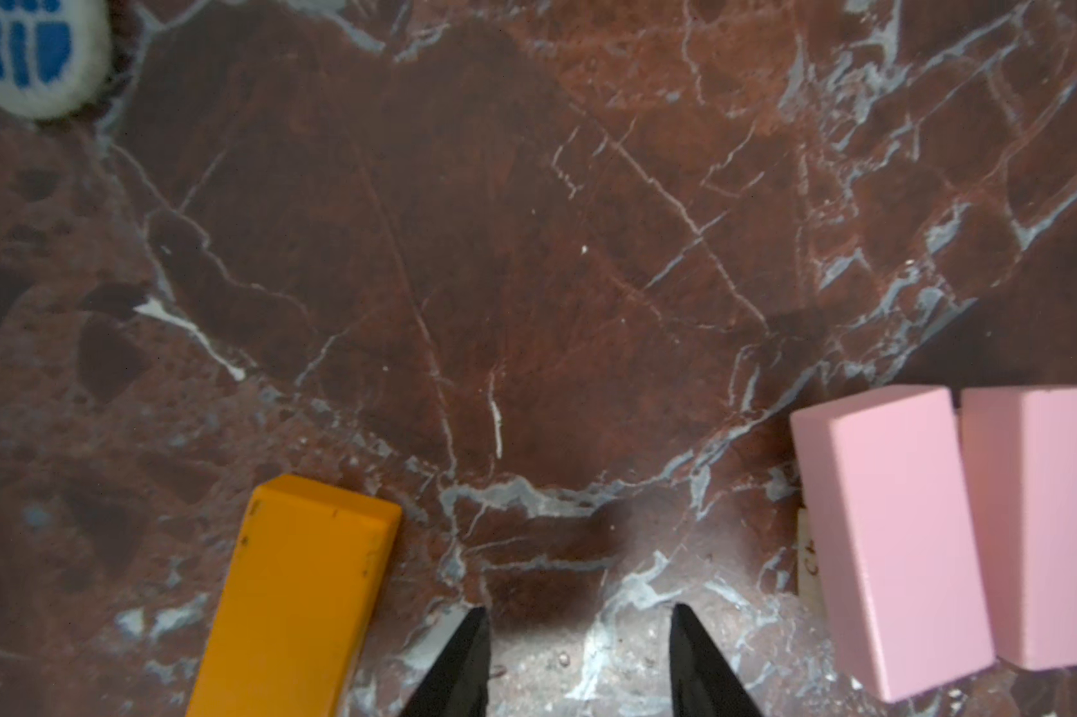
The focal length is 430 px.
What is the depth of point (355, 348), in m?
0.106
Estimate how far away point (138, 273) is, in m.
0.099
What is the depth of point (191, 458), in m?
0.101
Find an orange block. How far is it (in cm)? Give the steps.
Position in the image: (285, 629)
Endpoints: (215, 617), (356, 659)
Span in the image = √((356 - 215)² + (659 - 617)²) = 147 px
True span ≈ 3.0 cm
Distance from the camera = focal length · true span / span in the image = 430 · 3.0 / 147 = 8.8 cm
